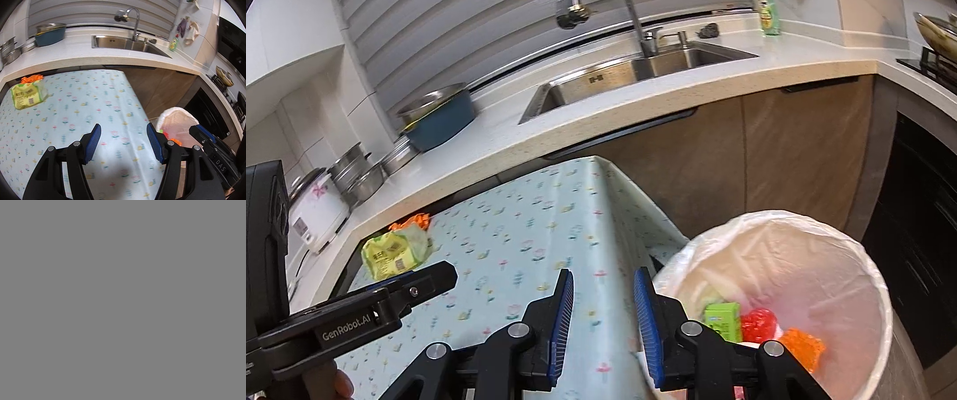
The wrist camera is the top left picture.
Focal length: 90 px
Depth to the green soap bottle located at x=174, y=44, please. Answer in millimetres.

Roughly 805 millimetres.

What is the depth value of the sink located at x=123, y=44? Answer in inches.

Roughly 30.8 inches.

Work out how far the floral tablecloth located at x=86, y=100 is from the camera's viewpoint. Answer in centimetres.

Roughly 27.4 centimetres.

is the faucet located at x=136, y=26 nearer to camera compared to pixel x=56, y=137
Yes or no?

No.

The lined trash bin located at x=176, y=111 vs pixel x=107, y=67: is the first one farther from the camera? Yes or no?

No.

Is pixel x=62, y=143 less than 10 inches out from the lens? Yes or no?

Yes.

